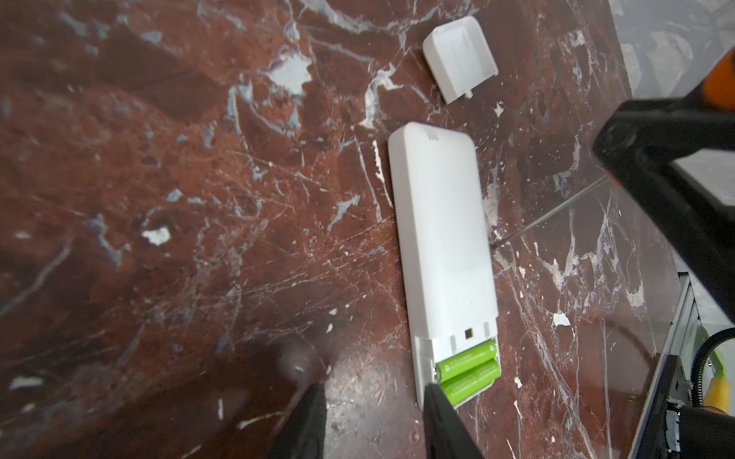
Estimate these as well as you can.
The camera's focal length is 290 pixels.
How far is it from the spot at pixel 219,3 over to the spot at pixel 111,207 (metres)? A rough figure will do. Format: JSON
Answer:
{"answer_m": 0.08}
Who is nearer to the camera, the spot at pixel 422,373 or the spot at pixel 261,385? Format: JSON
Answer:
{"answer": "spot at pixel 261,385"}
Can you tell how far the spot at pixel 523,233 is from the camera (metres)? A rough figure will do. Format: JSON
Answer:
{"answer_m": 0.21}
Less than 0.13 meters between the lens and the spot at pixel 536,265? Format: JSON
Answer:
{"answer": false}
What depth would a depth sensor at the camera report for the spot at pixel 219,3 (metres)? A rough figure will do. Format: JSON
Answer:
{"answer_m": 0.11}
Can you estimate how far the spot at pixel 523,233 is from the spot at pixel 422,373 (metres)? A rough figure will do. Format: JSON
Answer:
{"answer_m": 0.13}
Tell me how far it is between the spot at pixel 256,268 and the spot at pixel 261,385. (in metres) A rough figure will do. Format: JSON
Answer:
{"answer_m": 0.04}
